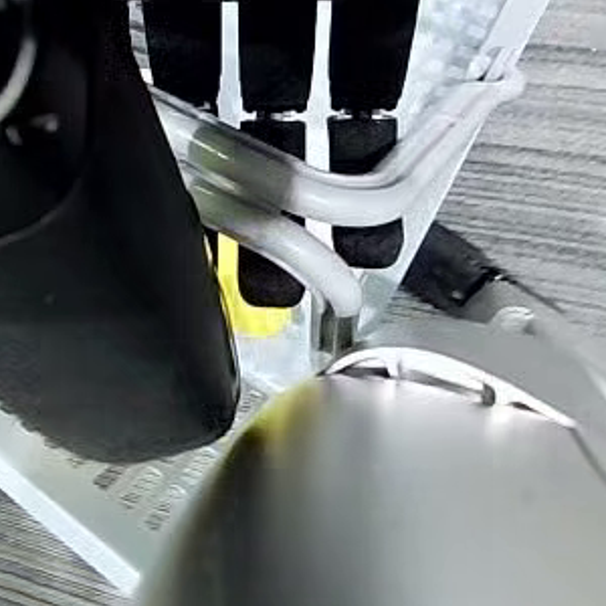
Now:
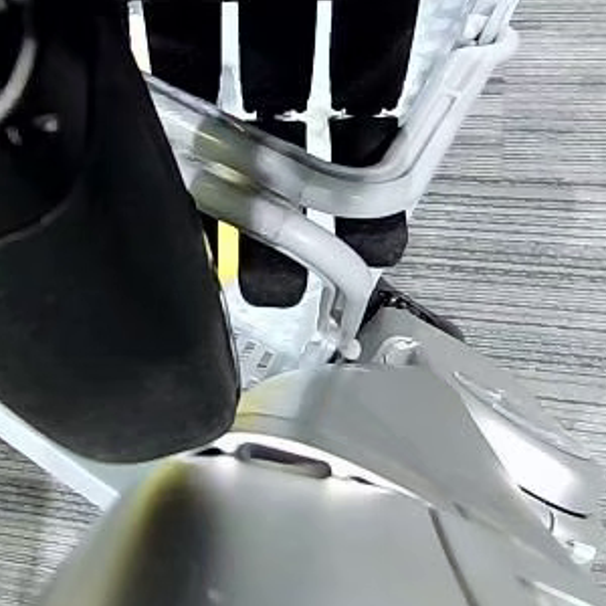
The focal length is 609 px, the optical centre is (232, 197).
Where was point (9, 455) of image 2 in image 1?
hidden
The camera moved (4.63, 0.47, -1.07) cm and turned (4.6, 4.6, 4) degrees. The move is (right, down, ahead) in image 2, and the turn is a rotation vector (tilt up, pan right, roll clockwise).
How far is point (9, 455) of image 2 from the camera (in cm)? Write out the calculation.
Match in image 1: hidden, so can't triangulate
Depth by eye: about 69.6 cm
